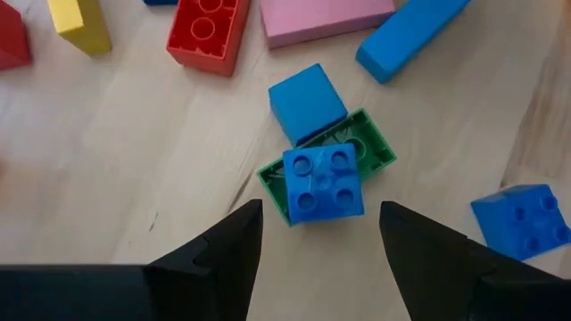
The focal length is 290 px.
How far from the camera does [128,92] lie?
0.17m

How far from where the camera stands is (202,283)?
5.4cm

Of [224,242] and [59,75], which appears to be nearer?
[224,242]

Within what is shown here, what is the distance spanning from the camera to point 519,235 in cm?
14.5

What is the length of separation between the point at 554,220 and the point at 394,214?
0.12 meters

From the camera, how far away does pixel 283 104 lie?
14.1 cm

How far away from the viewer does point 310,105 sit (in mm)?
141

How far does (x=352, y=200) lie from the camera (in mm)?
121

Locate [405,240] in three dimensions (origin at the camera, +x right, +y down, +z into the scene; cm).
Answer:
(3.5, 2.3, 8.5)

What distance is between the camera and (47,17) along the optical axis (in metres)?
0.17

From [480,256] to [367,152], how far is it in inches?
3.51

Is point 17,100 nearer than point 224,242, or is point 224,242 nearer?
point 224,242

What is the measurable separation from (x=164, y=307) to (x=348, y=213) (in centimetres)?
9.0

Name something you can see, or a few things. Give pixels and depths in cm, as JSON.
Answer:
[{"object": "blue studded brick", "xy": [323, 182], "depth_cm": 12.3}, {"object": "plain blue cube", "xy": [306, 101], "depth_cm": 14.1}, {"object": "green brick", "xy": [379, 146], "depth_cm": 14.6}]

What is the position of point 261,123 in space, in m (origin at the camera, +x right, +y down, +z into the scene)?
(-0.015, -0.023, 0.169)

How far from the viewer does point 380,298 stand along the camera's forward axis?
0.16 metres

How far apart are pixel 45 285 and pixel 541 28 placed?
0.842 feet
